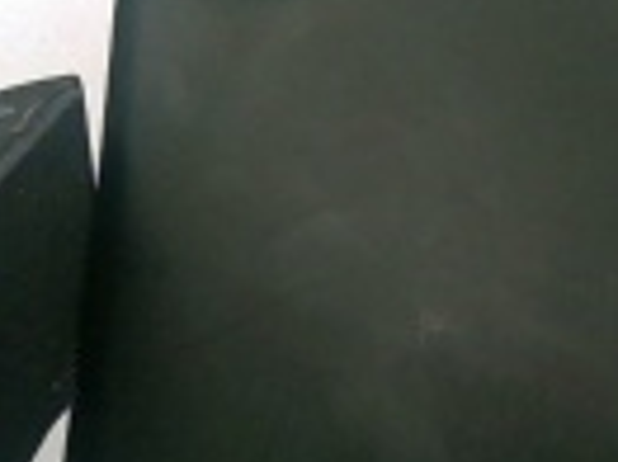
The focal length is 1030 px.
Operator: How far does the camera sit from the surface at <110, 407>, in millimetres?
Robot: About 85 millimetres
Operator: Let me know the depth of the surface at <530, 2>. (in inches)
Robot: About 3.5 inches
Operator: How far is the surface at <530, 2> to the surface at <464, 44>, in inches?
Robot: About 0.3 inches
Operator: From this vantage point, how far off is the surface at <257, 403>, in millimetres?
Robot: About 82 millimetres
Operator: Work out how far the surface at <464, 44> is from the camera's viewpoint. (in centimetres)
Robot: About 8.8 centimetres
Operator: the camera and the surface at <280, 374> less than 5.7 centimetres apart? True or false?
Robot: False
